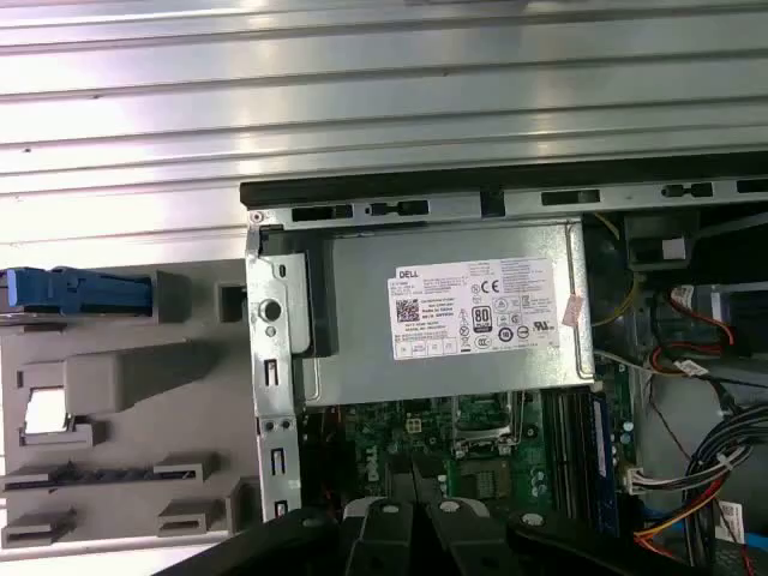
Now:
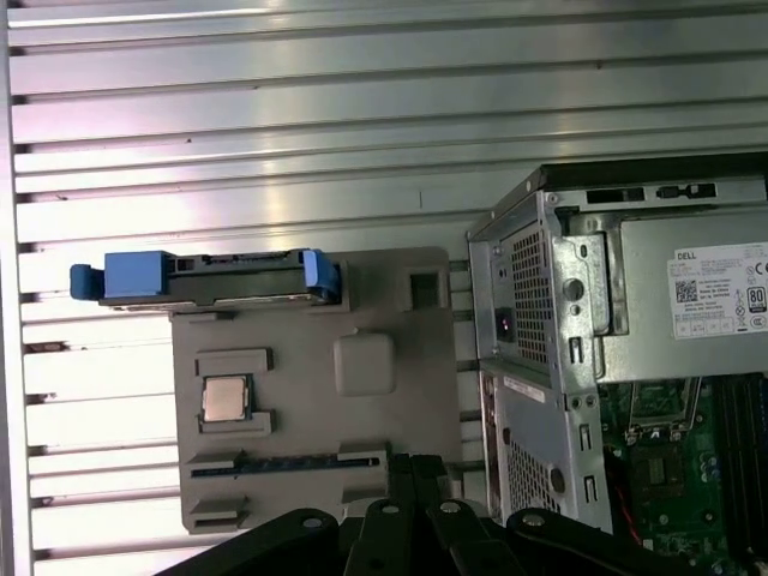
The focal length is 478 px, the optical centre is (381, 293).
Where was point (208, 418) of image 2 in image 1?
[29, 430]
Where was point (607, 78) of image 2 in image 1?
[449, 84]
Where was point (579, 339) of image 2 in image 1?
[274, 361]
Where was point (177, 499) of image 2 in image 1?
[4, 512]
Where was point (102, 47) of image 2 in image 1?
out of view
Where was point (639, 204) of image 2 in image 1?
[346, 222]
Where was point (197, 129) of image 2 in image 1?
[35, 138]
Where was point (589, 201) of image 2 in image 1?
[294, 218]
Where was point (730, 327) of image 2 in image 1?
[453, 347]
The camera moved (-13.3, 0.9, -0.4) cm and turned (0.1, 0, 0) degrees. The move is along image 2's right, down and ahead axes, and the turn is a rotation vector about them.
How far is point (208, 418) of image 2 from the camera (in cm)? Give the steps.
Same point in image 1: (29, 430)
Lens distortion: small
Without the rotation = (29, 430) rotated by (-0.1, 0, 0) degrees = (29, 431)
Parallax in x = 29 − 208 = -179 px
Pixels from centre = 29 − 381 = -352 px
Depth = (focal length × move right − pixels from centre × move ahead) / parallax = (478 × (-13.3) − (-352) × (-0.4)) / (-179) = (-6357.4 − 140.8) / (-179) = -6498.2 / (-179) = 36.3 cm
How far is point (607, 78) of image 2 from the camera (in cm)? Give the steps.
Same point in image 1: (449, 84)
Lens distortion: small
Without the rotation = (449, 84) rotated by (-0.1, 0, 0) degrees = (449, 85)
Parallax in x = 449 − 607 = -158 px
Pixels from centre = 449 − 381 = 68 px
Depth = (focal length × move right − pixels from centre × move ahead) / parallax = (478 × (-13.3) − 68 × (-0.4)) / (-158) = (-6357.4 − (-27.2)) / (-158) = -6330.2 / (-158) = 40.1 cm
